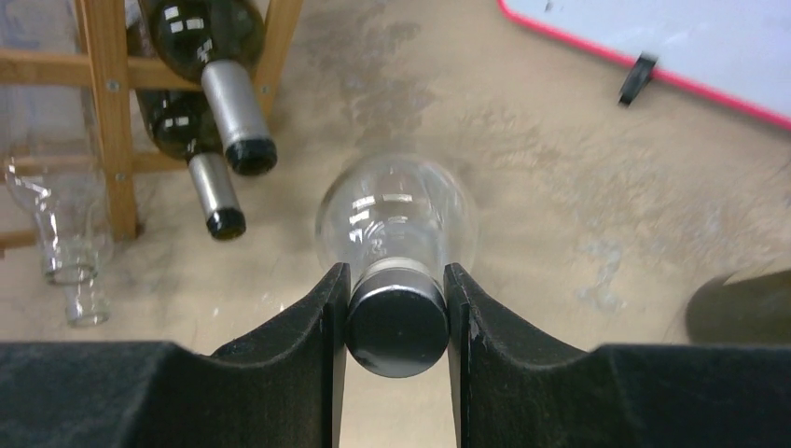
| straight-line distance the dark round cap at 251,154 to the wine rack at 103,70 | 5.1 in |
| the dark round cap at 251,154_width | 1.1 in |
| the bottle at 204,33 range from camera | 9.9 in |
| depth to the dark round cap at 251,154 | 9.0 in |
